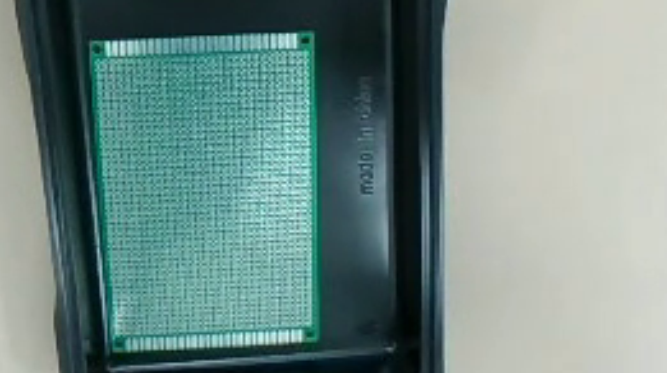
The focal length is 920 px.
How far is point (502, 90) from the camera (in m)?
0.33
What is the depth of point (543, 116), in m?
0.33
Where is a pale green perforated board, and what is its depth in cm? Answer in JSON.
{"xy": [205, 121], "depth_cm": 32.5}
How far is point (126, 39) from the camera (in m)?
0.32
